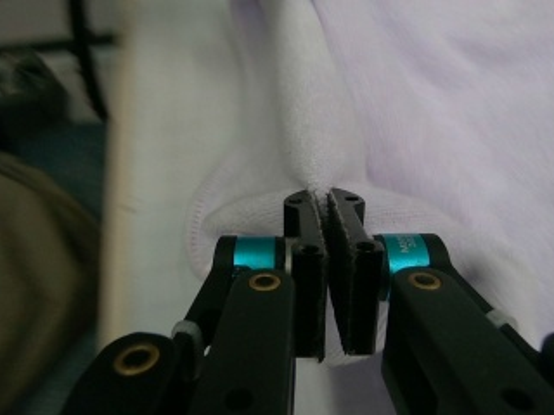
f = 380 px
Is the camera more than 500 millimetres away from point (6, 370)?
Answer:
no
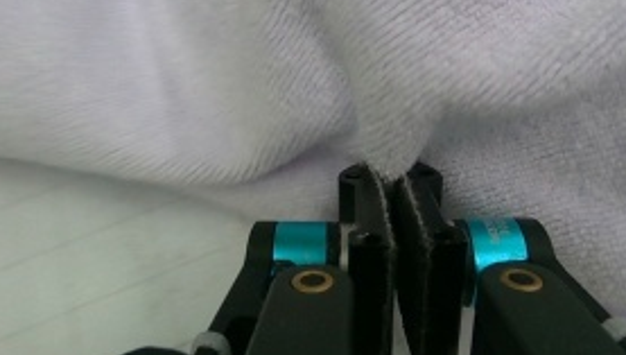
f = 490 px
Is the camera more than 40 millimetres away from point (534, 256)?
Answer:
yes
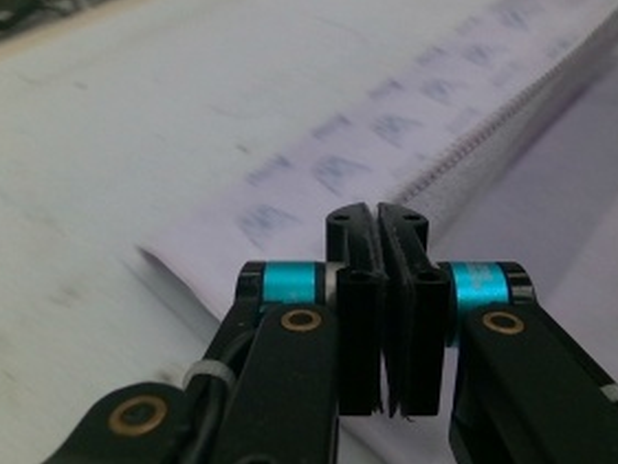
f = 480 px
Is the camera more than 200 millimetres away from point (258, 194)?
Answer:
yes
